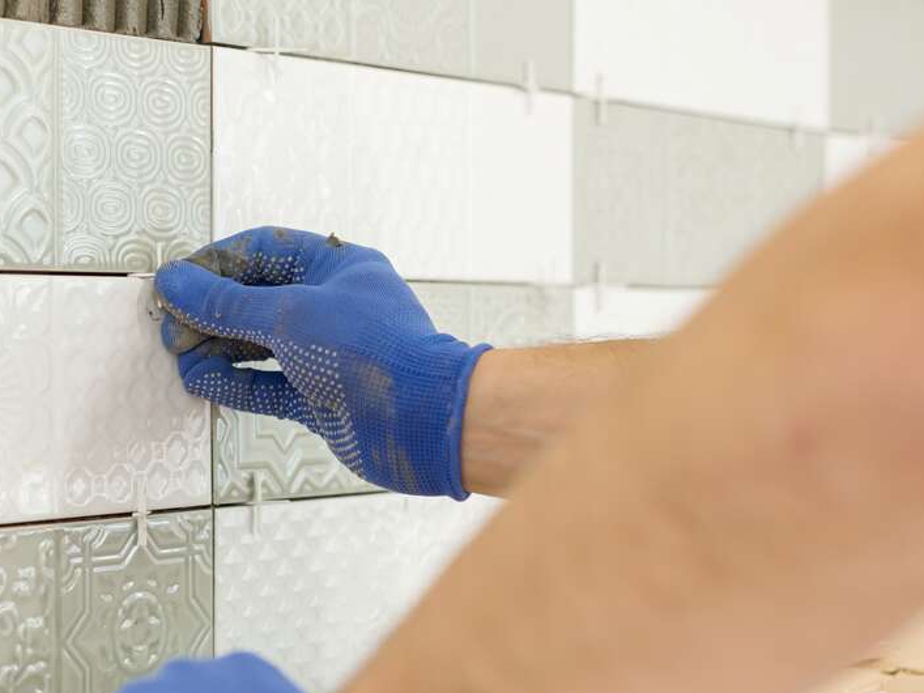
<question>Teleop here, how wide is the blue glove at column 323, row 351 so I can set the jaws?</question>
<answer>about 8.2 cm</answer>
<question>What distance separates the blue glove at column 323, row 351 from the camera?</question>
<answer>about 102.9 cm</answer>
